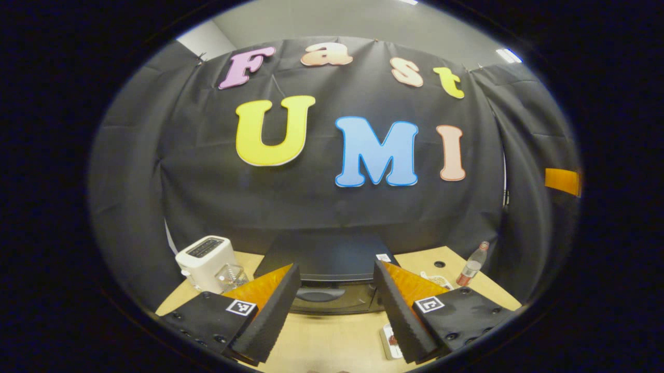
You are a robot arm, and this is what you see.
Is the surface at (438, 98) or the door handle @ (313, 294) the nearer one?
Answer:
the door handle @ (313, 294)
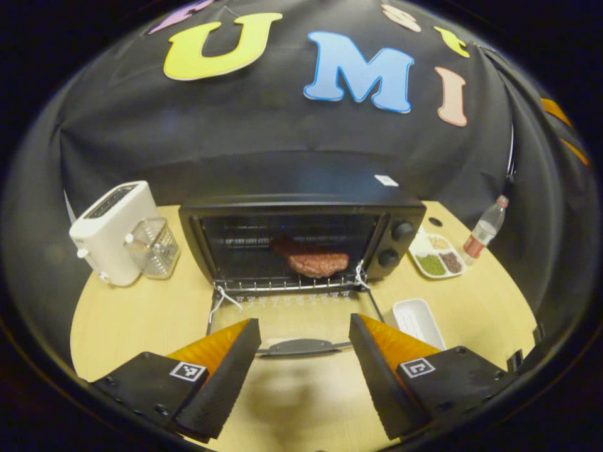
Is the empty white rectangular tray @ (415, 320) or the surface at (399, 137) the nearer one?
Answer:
the empty white rectangular tray @ (415, 320)
